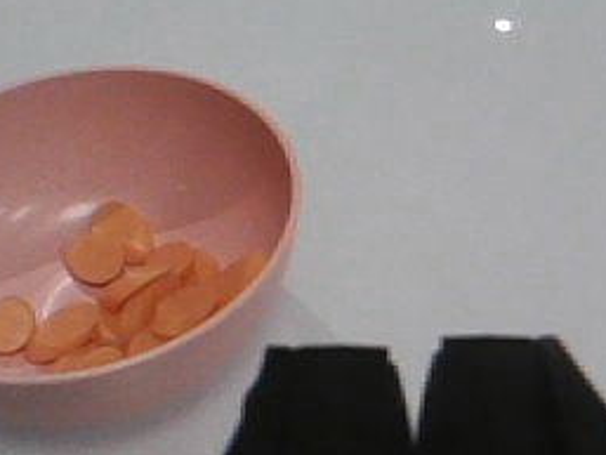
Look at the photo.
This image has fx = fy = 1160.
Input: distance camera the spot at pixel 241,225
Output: 408 mm
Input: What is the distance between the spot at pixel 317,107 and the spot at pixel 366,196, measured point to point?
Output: 57 mm
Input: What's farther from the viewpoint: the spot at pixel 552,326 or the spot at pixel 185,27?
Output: The spot at pixel 185,27
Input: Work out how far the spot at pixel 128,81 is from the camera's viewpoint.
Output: 414 mm
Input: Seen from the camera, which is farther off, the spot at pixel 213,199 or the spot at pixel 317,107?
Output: The spot at pixel 317,107
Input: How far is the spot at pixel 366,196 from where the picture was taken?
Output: 443 mm
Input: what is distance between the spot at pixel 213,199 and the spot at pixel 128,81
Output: 52 mm
